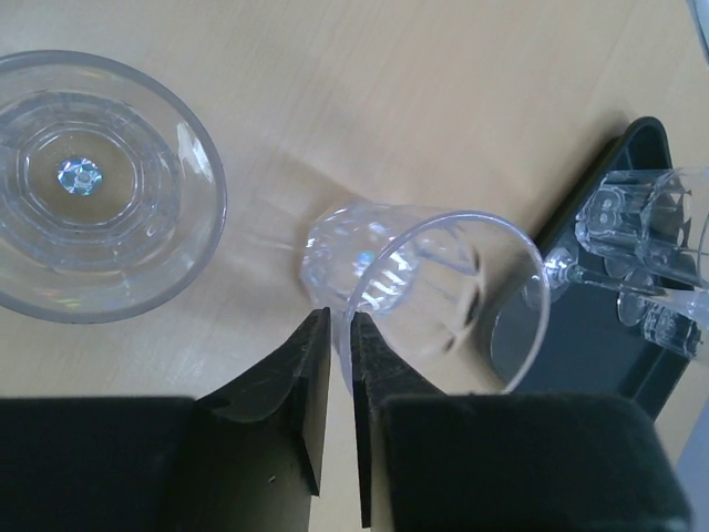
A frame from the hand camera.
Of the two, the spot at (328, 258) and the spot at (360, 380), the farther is the spot at (328, 258).
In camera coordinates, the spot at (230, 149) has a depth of 18.5 cm.
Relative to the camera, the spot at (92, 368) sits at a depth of 17.6 cm.
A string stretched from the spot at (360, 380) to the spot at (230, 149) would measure 13.4 cm.
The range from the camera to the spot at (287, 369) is 9.3 cm.
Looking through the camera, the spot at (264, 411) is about 6.7 cm away.
